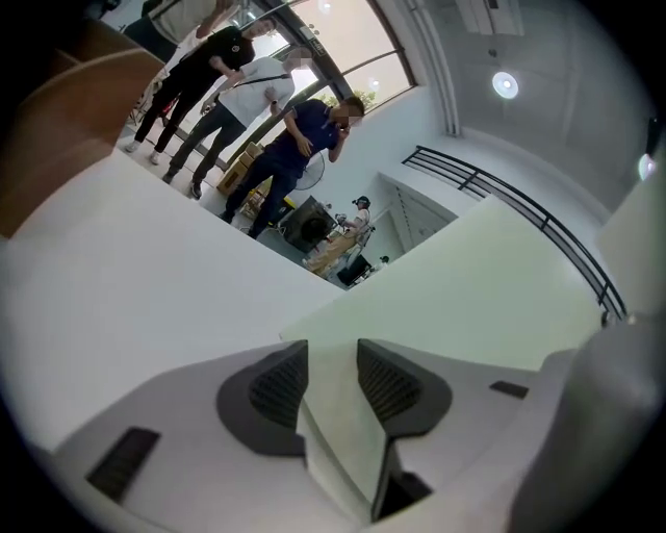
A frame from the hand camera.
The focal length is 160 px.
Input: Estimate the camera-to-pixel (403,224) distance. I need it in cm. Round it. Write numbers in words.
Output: Four hundred seventy-one centimetres.
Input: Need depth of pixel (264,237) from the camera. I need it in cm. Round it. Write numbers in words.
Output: Two hundred one centimetres.
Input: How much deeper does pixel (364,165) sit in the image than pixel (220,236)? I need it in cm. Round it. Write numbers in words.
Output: Two hundred seventy-four centimetres.
